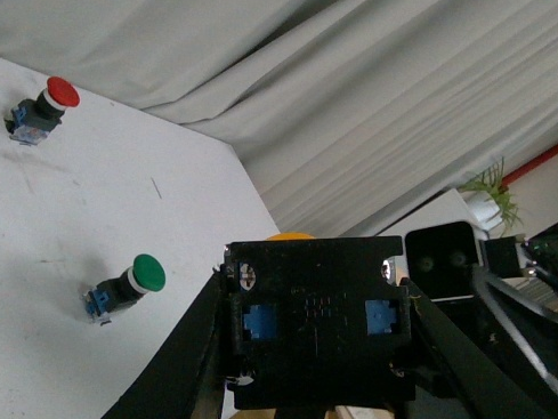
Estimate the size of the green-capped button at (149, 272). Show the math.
Real span ≈ 3.5 cm
Edge pixels: (149, 255), (149, 290)
Apparent span = 290 - 255 = 35 px
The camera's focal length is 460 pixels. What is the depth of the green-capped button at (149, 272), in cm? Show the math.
Distance = focal length · real span / apparent span = 460 · 3.5 / 35 = 46.0 cm
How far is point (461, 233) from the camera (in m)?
0.23
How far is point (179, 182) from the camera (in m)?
0.75
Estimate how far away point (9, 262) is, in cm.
39.0
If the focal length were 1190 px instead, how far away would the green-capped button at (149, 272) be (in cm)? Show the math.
Distance = focal length · real span / apparent span = 1190 · 3.5 / 35 = 119.0 cm
